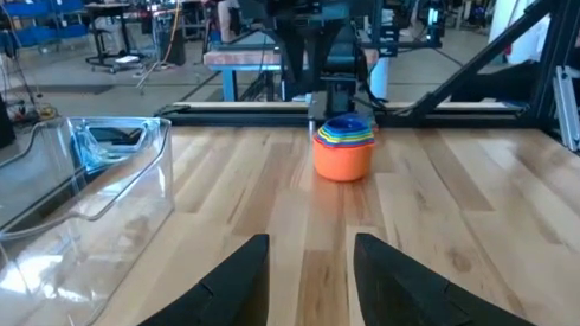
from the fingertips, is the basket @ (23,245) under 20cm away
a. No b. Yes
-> a. No
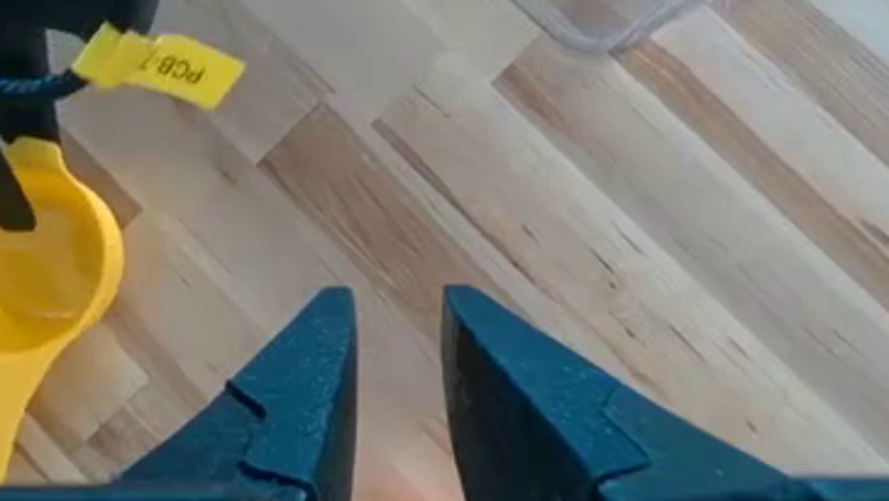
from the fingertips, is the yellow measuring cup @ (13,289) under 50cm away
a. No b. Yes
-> b. Yes
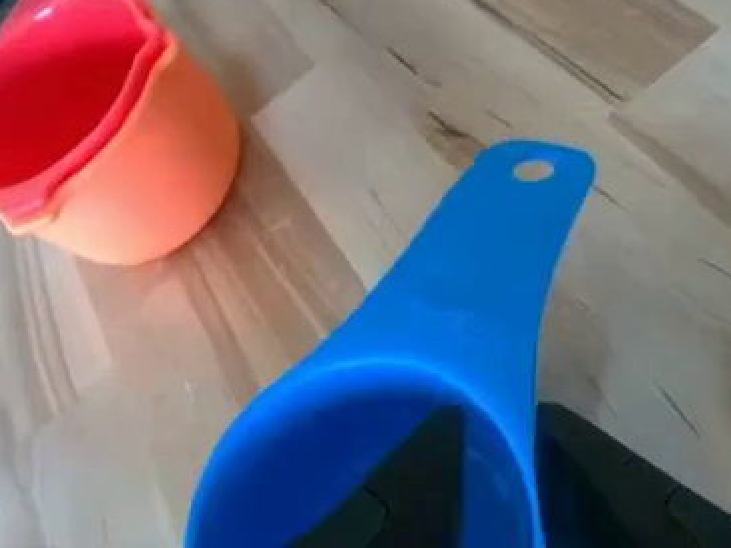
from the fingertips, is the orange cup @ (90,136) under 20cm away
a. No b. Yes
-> b. Yes
